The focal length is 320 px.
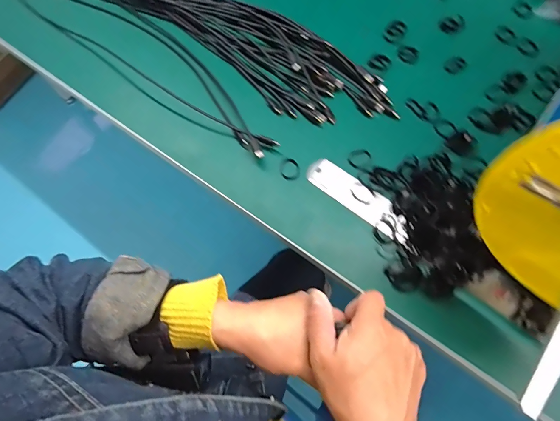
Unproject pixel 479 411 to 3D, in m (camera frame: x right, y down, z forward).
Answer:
(0.678, 0.681, 1.099)

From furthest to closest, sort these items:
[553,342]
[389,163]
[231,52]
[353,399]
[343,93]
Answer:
[231,52]
[343,93]
[389,163]
[353,399]
[553,342]

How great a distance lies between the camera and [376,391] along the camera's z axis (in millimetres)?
217

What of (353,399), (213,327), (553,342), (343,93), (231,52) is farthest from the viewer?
(231,52)

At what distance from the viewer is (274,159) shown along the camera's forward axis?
1.344 feet

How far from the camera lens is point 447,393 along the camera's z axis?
3.773 feet

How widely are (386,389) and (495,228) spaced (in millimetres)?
146

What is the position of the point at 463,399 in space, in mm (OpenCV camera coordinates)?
(640, 659, 1128)

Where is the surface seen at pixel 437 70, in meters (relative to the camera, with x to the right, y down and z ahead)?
(0.222, -0.195, 0.468)

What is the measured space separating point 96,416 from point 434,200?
0.344 m

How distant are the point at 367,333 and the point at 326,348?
32mm

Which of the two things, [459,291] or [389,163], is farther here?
[389,163]

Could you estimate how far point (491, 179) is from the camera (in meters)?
0.219

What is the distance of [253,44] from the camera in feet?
1.626

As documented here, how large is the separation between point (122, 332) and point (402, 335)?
21.8 cm

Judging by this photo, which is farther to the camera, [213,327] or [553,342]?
[213,327]

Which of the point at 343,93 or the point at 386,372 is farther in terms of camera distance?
the point at 343,93

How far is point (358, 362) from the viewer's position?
22.4cm

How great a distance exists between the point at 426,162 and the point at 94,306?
376 millimetres

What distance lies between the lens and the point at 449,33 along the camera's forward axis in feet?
1.647

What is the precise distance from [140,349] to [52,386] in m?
0.124

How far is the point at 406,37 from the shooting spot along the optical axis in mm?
499

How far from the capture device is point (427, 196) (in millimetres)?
358
